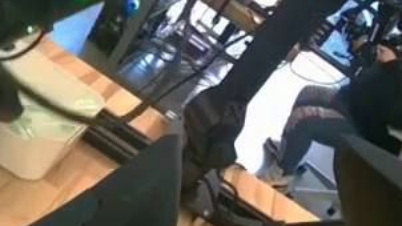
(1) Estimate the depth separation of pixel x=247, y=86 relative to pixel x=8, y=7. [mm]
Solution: 227 millimetres
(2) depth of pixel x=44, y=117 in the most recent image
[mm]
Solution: 556 millimetres
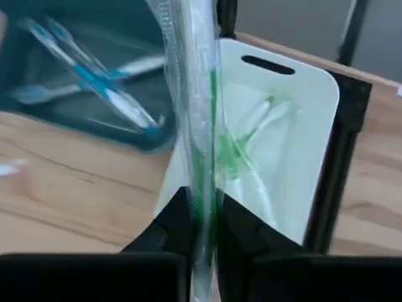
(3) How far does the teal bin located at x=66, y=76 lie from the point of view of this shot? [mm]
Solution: 291 millimetres
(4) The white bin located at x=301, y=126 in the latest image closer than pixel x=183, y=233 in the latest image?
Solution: No
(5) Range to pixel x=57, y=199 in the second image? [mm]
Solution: 303 millimetres
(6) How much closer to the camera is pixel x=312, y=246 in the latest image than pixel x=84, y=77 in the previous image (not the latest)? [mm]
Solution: 466 millimetres
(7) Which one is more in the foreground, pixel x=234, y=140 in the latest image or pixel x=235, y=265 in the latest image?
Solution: Pixel x=235, y=265 in the latest image
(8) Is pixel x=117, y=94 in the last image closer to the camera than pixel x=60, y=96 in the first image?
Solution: Yes
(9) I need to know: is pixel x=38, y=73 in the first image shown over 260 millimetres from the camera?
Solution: Yes
